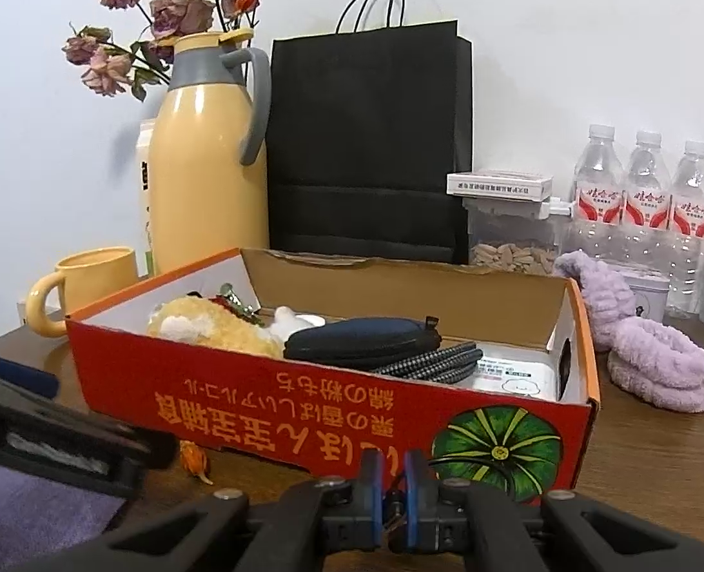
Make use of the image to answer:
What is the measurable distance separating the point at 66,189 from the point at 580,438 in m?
1.113

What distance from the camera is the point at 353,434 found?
0.716 feet

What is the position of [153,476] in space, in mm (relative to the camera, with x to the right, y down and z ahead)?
(-113, 102, 236)

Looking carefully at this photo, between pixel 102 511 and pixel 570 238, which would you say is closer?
pixel 102 511

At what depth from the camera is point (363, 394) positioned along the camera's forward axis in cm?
20.9

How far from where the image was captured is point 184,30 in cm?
50.6

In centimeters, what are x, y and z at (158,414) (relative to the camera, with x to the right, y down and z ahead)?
(-12.1, 7.5, 27.1)

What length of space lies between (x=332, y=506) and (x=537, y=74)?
603mm

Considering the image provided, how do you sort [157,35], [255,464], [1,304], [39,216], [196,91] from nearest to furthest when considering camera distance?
[255,464] < [196,91] < [157,35] < [39,216] < [1,304]

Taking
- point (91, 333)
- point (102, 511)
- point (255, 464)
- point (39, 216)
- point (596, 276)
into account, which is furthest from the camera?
point (39, 216)

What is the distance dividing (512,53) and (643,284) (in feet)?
1.102

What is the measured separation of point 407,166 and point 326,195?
0.109m

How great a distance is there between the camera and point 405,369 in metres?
0.226

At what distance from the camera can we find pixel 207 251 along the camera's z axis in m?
0.489

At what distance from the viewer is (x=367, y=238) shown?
57.0 centimetres

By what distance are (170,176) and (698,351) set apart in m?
0.509

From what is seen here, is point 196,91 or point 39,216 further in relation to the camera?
point 39,216

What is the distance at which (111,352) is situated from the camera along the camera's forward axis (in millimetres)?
271

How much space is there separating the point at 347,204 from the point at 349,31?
10.83 inches

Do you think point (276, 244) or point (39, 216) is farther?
point (39, 216)

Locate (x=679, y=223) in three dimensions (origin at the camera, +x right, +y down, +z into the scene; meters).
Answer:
(0.383, -0.087, 0.470)

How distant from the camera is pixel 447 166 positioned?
19.85 inches

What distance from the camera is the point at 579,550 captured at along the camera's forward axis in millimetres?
60
